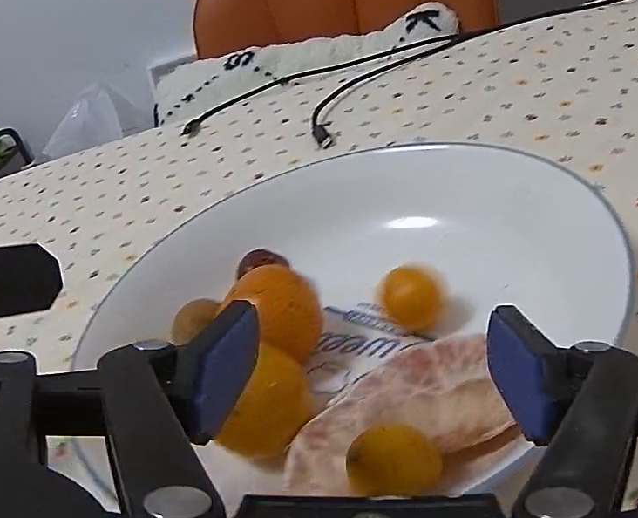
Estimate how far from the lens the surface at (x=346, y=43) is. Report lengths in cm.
85.8 cm
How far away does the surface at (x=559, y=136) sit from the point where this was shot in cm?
34.9 cm
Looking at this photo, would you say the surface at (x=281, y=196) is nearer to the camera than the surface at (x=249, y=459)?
No
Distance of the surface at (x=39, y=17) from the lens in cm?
173.5 cm
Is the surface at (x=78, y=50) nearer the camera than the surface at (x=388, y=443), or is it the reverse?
The surface at (x=388, y=443)
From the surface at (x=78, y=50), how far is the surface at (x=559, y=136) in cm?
176.3 cm
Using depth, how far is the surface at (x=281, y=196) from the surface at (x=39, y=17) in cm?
177.4 cm
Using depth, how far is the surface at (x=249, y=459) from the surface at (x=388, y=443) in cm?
6.7 cm
